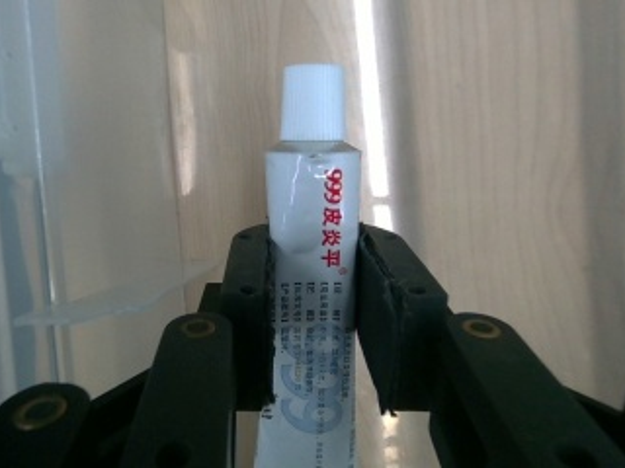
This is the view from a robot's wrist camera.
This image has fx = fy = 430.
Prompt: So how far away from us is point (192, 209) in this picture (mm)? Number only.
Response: 166

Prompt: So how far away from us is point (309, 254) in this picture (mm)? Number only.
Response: 92

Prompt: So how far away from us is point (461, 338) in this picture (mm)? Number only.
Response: 71

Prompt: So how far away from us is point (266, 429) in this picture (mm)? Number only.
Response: 96

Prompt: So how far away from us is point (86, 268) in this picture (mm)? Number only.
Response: 163

